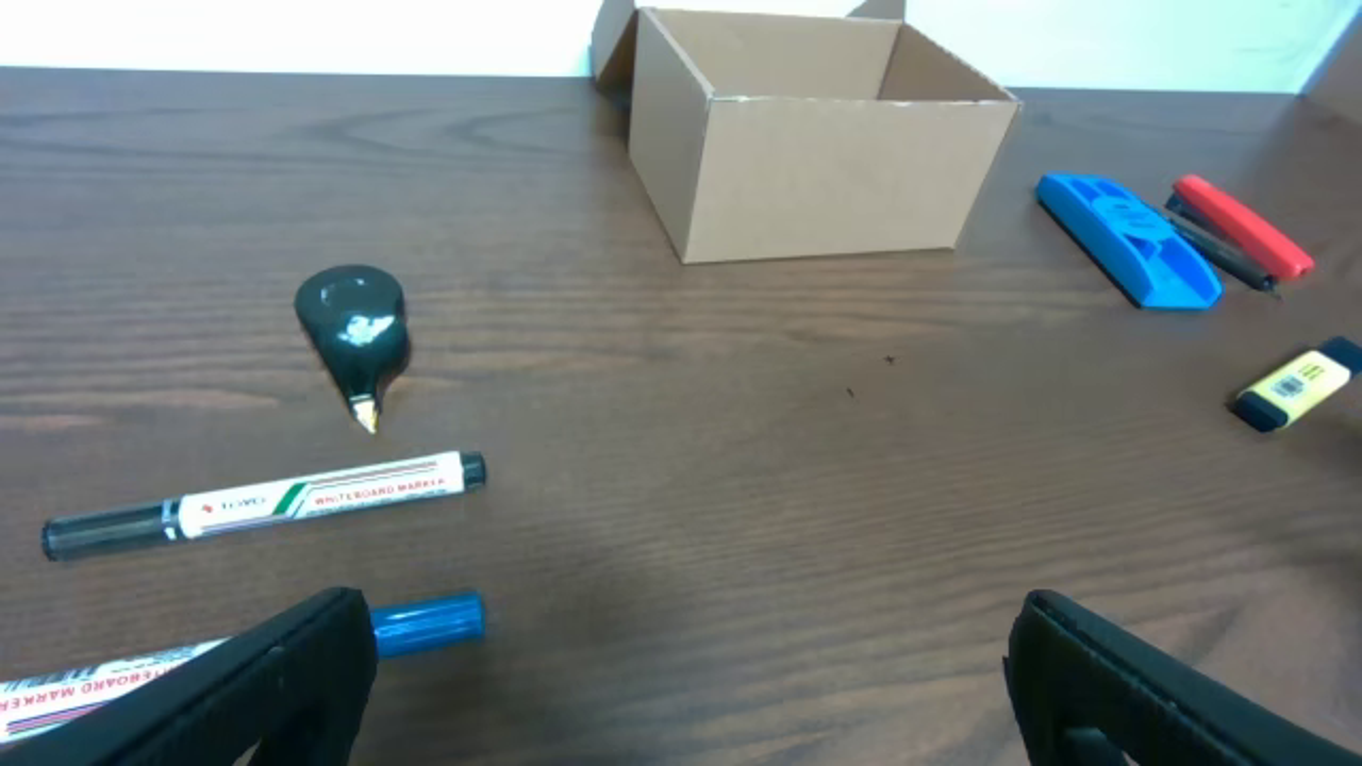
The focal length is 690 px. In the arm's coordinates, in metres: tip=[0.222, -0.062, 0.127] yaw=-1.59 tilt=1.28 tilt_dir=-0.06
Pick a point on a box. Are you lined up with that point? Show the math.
Box: at (820, 128)
Going straight down, the gripper lands: below the image
Error right in the image ≈ 0.076 m
Error up in the image ≈ 0.301 m
Image right, in the arm's axes = (cos(yaw), sin(yaw)) = (cos(-1.59), sin(-1.59)) = (-0.019, -1.000)
Image up, in the arm's axes = (-sin(yaw), cos(yaw)) = (1.000, -0.019)
Move = error right × image right + error up × image up = 0.076 × (-0.019, -1.000) + 0.301 × (1.000, -0.019) = (0.300, -0.082) m
Goal = tip + move = (0.222, -0.062) + (0.300, -0.082) = (0.522, -0.144) m
Length of the move = √(0.300² + (-0.082)²) = 0.311 m
Lined up (within 0.02 m)? 0.311 ≥ 0.02, so no
